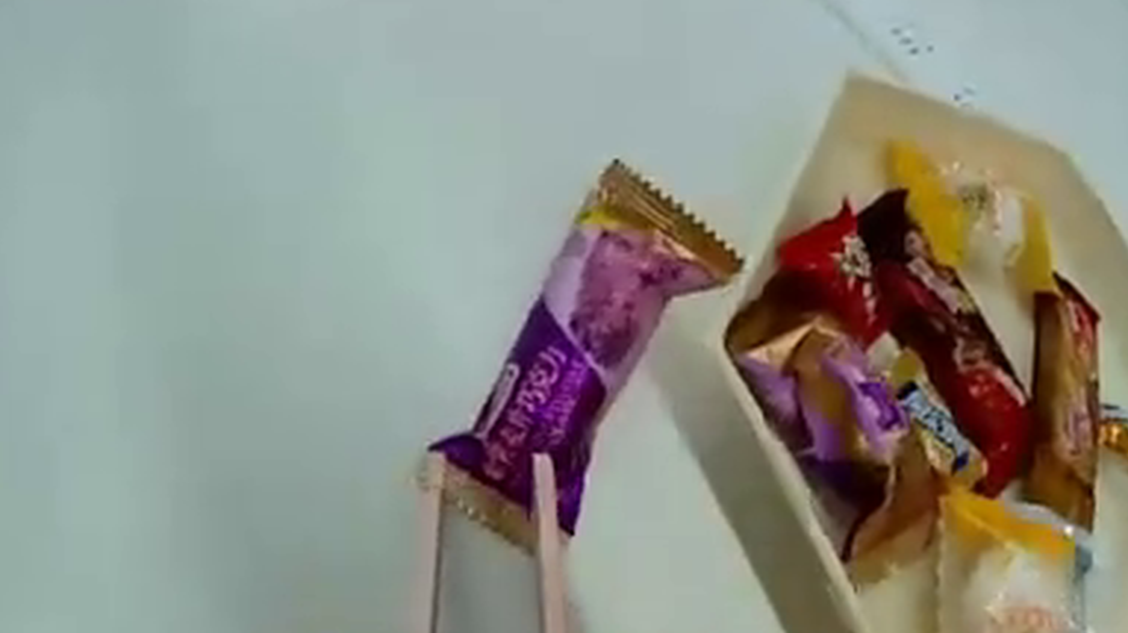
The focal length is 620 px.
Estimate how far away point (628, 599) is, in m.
0.137
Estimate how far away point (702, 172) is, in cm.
17.9
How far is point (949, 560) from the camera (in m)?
0.120
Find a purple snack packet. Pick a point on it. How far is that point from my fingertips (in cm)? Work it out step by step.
Where the fingertips would meet: pixel (543, 621), depth ≈ 12.8 cm
Purple snack packet: pixel (640, 251), depth ≈ 12.6 cm
Ahead = object depth − fingertip depth = 12.6 − 12.8 = -0.2 cm
Right of the fingertips ≈ 2.0 cm
Down from the fingertips ≈ -8.0 cm
Straight-line distance = √(ahead² + right² + down²) = √((-0.2)² + 2.0² + (-8.0)²) = 8.2 cm
